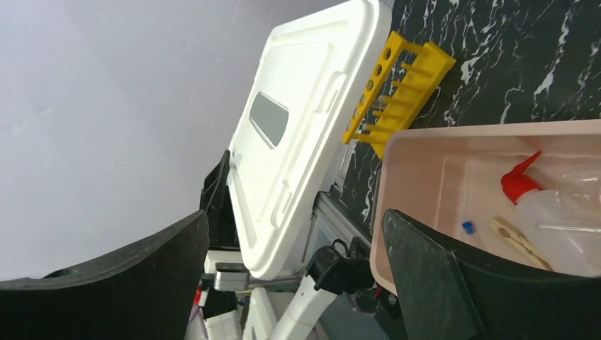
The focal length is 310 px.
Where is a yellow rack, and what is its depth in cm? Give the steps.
Pixel: (429, 69)
Opposite edges: (374, 150), (424, 44)
Size in pixels = sqrt((424 - 374)^2 + (150 - 44)^2) = 117 px
True size ≈ 22.7 cm
Depth = focal length * true size / size in pixels = 310 * 22.7 / 117 = 60.1 cm
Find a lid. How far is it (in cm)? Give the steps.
Pixel: (518, 183)
Opposite edges: (517, 164), (533, 189)
Size in pixels = sqrt((533 - 517)^2 + (189 - 164)^2) = 30 px
True size ≈ 3.3 cm
Depth = focal length * true size / size in pixels = 310 * 3.3 / 30 = 34.1 cm
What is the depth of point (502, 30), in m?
0.444
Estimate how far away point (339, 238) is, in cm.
79.9
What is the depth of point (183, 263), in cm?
11.2
